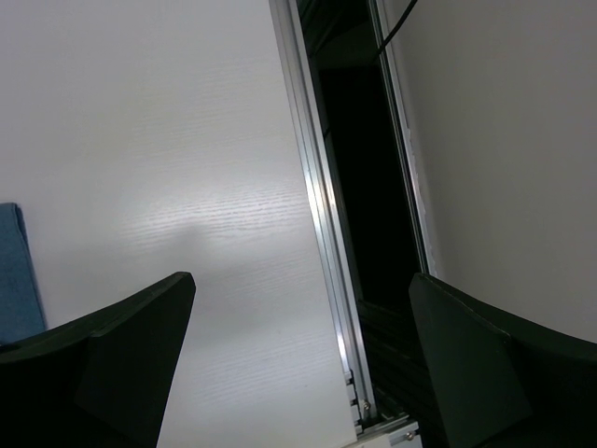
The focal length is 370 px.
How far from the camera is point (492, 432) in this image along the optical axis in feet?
0.276

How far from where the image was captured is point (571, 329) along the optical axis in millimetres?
377

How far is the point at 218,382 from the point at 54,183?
0.905ft

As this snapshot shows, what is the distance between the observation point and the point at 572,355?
2.49 inches

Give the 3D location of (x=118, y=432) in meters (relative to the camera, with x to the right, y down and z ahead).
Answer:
(-0.048, 0.052, 0.093)

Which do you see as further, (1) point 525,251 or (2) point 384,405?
(2) point 384,405

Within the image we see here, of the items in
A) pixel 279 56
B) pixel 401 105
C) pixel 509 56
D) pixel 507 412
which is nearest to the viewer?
pixel 507 412

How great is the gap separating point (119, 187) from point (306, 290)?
0.240m

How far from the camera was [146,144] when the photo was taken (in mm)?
395

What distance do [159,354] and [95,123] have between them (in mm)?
347

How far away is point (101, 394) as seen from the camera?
85 millimetres

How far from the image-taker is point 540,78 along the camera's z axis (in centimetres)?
35.3

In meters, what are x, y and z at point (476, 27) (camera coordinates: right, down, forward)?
(0.191, -0.225, 0.407)

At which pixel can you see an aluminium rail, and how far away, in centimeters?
(312, 187), 45.3 centimeters

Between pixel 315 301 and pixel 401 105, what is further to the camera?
pixel 401 105

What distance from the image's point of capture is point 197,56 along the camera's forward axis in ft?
1.341

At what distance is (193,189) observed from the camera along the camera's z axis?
0.409 meters

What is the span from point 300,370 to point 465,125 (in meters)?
0.362
